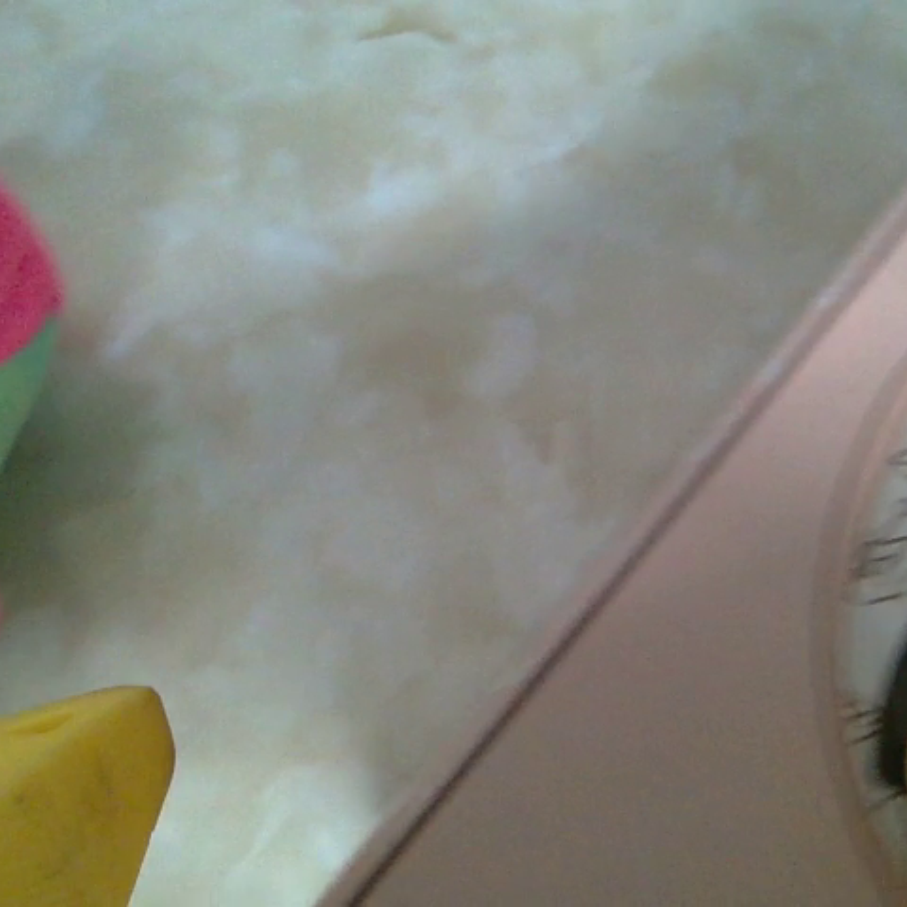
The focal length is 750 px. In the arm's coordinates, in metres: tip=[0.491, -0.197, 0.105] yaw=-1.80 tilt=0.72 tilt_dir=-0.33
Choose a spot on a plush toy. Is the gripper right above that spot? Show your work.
Plush toy: at (0, 288)
Where the gripper would land: (538, 731)
Error right in the image ≈ -0.094 m
Error up in the image ≈ 0.072 m
Image right, in the arm's axes = (cos(yaw), sin(yaw)) = (cos(-1.80), sin(-1.80)) = (-0.227, -0.974)
Image up, in the arm's axes = (-sin(yaw), cos(yaw)) = (0.974, -0.227)
Move = error right × image right + error up × image up = -0.094 × (-0.227, -0.974) + 0.072 × (0.974, -0.227) = (0.091, 0.075) m
New position = tip + move = (0.491, -0.197) + (0.091, 0.075) = (0.582, -0.122) m
Length of the move = √(0.091² + 0.075²) = 0.118 m
Lined up (within 0.02 m)? 0.118 ≥ 0.02, so no
